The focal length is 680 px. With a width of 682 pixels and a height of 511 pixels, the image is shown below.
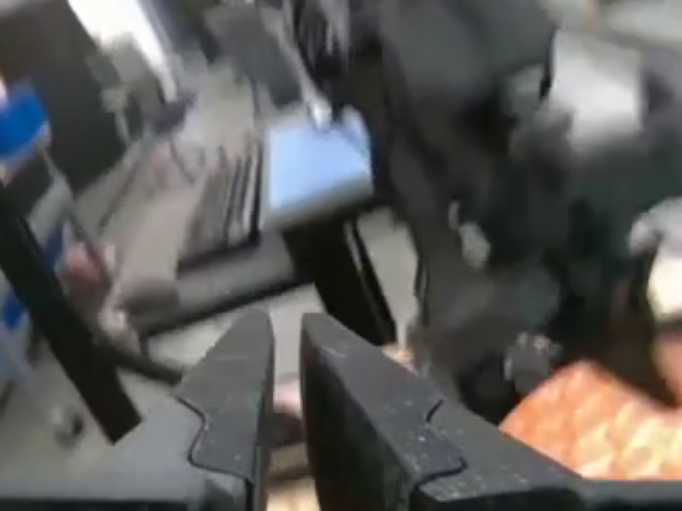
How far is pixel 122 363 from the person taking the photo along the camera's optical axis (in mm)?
689

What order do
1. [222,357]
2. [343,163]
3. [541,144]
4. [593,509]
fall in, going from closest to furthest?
[593,509]
[222,357]
[541,144]
[343,163]

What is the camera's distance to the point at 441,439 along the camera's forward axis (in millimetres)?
69

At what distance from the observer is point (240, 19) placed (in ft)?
10.684

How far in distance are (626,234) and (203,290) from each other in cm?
88.3

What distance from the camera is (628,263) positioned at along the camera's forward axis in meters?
0.350

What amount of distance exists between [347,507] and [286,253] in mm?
1081

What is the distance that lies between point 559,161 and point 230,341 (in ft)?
0.898

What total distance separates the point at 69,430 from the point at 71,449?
0.307 feet

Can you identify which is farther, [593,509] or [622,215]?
[622,215]

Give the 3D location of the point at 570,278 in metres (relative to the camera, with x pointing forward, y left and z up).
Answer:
(0.359, -0.110, -0.011)

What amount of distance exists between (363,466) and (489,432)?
0.015m

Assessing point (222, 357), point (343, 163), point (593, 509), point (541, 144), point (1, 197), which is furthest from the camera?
point (343, 163)

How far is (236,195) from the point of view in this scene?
1.418 meters

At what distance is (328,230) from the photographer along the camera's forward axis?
1097mm

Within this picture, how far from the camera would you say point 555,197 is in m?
0.340

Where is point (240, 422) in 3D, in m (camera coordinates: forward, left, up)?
(0.070, 0.011, -0.017)

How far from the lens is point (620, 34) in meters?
4.622

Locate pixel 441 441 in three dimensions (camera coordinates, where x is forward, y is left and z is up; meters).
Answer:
(0.068, -0.009, -0.018)

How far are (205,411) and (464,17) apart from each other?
0.286 metres

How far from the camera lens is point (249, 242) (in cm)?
123.6

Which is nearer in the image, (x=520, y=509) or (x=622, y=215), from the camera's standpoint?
(x=520, y=509)
